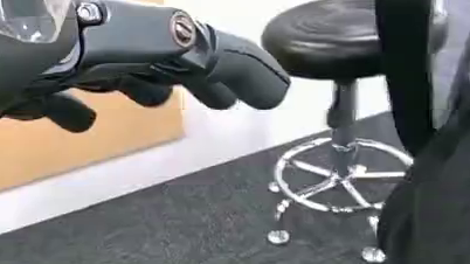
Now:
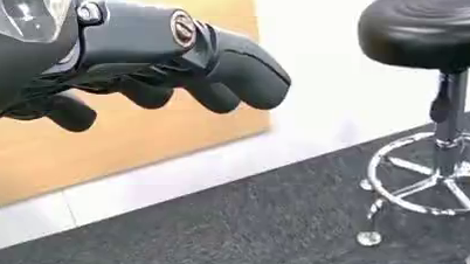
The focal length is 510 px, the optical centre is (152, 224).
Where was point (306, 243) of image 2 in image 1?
[221, 243]
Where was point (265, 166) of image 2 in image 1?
[181, 171]
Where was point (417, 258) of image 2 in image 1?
[321, 253]
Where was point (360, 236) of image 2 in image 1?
[271, 235]
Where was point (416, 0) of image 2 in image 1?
[311, 18]
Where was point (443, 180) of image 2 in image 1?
[341, 181]
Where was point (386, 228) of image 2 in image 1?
[293, 226]
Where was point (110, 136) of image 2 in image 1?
[33, 143]
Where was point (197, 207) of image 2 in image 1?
[116, 212]
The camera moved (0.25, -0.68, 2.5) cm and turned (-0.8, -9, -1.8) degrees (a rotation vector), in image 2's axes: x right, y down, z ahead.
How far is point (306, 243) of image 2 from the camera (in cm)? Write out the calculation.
In image 1: (221, 243)
Lens distortion: small
Without the rotation = (221, 243) rotated by (0.8, 9, 1.8) degrees = (304, 240)
Disparity in y = 240 − 243 = -3 px, too small to triangulate
Estimated depth ≈ 119.1 cm
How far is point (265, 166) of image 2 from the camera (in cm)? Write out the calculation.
In image 1: (181, 171)
Lens distortion: small
Without the rotation = (181, 171) rotated by (0.8, 9, 1.8) degrees = (265, 165)
Disparity in y = 165 − 166 = -1 px, too small to triangulate
Estimated depth ≈ 151.8 cm
